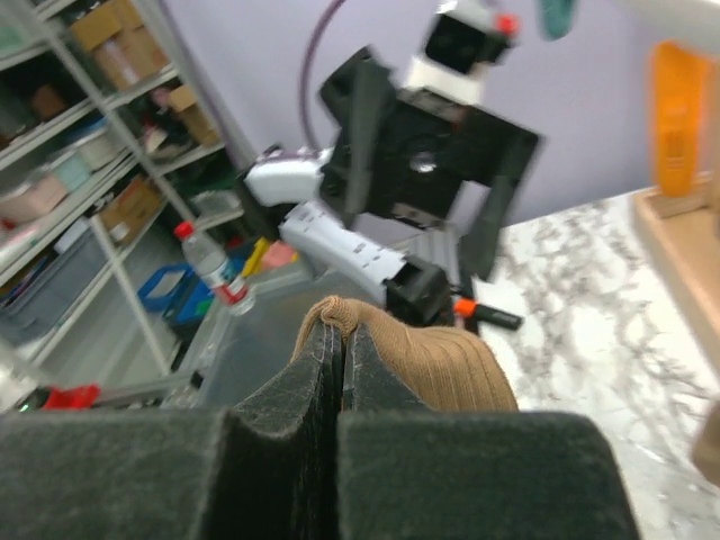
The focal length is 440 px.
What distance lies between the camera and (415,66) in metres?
0.319

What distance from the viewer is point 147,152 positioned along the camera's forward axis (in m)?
2.371

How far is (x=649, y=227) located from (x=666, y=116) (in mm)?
525

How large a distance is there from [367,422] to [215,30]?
0.790m

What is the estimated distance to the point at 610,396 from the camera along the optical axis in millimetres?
500

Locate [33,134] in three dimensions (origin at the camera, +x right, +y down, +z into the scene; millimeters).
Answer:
(-1538, -646, 2027)

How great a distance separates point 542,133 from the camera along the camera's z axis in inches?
28.84

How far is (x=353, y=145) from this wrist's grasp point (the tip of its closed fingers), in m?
0.169

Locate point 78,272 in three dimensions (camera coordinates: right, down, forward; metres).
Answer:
(-1.344, -0.002, 2.056)

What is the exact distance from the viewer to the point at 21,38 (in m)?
2.109

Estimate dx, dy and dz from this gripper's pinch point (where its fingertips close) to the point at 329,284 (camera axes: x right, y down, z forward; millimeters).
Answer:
(-65, 3, 759)

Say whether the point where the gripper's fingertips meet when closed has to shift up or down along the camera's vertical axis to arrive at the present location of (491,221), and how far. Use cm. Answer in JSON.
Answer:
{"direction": "up", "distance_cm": 5.4}

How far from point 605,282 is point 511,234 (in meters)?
0.201

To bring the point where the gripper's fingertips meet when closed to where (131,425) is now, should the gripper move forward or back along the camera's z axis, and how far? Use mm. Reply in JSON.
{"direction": "back", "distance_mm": 117}

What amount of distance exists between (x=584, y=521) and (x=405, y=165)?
0.311 metres

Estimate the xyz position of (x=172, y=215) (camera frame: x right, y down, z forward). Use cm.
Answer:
(-123.2, -37.3, 283.6)

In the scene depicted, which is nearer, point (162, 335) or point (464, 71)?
point (464, 71)

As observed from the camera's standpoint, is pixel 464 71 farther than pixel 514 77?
No

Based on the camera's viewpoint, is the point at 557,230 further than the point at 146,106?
No

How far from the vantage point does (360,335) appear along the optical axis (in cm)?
12.4

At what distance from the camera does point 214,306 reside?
103.8 centimetres

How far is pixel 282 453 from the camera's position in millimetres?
44

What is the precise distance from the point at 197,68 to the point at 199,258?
0.348 meters

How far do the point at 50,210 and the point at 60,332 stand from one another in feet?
2.070

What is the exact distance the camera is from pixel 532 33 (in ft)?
2.103

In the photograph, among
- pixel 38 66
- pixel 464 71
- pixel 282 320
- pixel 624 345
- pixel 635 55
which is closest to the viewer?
pixel 464 71

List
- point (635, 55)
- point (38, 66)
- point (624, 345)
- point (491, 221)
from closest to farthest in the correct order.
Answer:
point (491, 221), point (624, 345), point (635, 55), point (38, 66)
